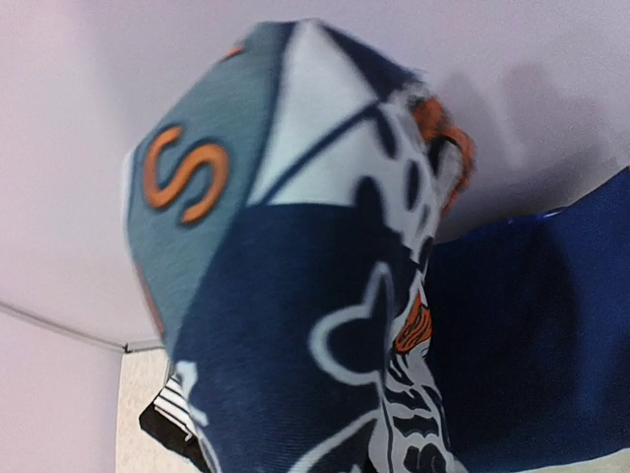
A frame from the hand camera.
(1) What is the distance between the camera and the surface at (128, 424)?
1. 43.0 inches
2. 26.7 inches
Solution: 2
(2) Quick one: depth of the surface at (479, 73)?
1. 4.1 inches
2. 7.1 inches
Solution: 2
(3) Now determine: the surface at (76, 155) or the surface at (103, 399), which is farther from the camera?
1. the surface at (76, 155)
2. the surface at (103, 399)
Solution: 2
